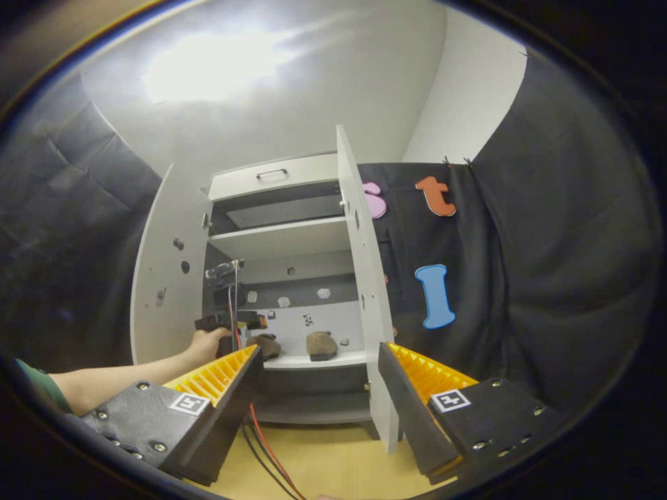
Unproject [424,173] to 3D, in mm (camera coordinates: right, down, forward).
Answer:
(535, -504, 1155)

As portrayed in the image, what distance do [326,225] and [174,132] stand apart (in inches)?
85.94

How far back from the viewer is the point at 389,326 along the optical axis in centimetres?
28.8

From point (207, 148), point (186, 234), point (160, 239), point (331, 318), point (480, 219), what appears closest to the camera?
point (160, 239)

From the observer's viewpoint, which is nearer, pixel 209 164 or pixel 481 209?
pixel 481 209

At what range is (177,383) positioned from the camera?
2.77 inches

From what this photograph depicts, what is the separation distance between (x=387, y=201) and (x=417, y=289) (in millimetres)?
513

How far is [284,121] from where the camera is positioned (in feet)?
5.861

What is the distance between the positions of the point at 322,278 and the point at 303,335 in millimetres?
267

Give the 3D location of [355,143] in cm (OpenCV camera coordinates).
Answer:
(25.7, -132.6, 217.7)

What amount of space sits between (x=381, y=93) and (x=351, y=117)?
41.9cm

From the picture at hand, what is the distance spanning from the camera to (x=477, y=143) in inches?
42.14

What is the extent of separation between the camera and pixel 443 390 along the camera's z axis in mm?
78

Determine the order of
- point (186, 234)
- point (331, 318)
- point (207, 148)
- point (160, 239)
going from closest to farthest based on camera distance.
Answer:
point (160, 239) < point (186, 234) < point (331, 318) < point (207, 148)

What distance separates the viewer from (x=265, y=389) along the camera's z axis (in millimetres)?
664

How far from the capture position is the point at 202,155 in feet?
6.344

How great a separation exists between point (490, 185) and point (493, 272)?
1.800 ft

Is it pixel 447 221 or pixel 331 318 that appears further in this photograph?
pixel 447 221

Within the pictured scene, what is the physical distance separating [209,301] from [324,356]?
1.350ft

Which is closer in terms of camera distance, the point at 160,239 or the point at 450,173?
the point at 160,239

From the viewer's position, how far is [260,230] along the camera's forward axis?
0.702 metres

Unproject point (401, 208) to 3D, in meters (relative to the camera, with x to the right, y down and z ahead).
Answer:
(0.347, -0.236, 1.066)

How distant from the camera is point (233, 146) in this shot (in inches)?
76.28
